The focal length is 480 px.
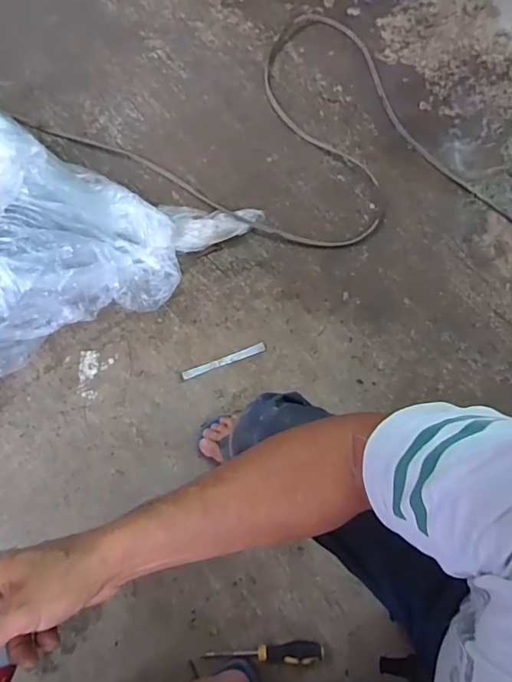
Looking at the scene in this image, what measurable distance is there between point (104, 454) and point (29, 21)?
116.4 centimetres

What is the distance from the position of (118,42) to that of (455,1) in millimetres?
951

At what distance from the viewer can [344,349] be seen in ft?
3.326

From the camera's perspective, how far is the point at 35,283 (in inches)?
34.15

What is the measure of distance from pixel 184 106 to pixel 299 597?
3.731 feet

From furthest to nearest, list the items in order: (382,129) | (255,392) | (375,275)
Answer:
(382,129) > (375,275) > (255,392)

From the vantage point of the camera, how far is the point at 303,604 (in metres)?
0.870

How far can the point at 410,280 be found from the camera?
3.537ft

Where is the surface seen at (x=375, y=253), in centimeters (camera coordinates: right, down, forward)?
(27.6, -20.2, 109.4)

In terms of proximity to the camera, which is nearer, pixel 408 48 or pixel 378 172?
pixel 378 172

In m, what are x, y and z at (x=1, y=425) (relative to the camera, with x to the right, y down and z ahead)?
(-0.510, 0.170, 0.954)

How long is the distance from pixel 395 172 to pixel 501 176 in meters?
0.266

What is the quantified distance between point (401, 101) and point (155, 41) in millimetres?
663

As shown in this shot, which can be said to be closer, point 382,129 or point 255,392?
point 255,392

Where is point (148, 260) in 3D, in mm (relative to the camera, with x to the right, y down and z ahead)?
(-233, -173, 1029)

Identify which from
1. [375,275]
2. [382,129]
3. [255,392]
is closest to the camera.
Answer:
[255,392]

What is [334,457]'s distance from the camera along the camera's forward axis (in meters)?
0.384

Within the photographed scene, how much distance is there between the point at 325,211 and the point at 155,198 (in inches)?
15.67

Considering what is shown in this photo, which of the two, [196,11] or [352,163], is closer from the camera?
[352,163]

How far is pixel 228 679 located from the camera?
793 mm

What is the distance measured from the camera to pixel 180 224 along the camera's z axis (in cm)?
107.0

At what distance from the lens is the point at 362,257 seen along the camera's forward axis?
108.6 centimetres

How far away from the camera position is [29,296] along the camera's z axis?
2.882 feet
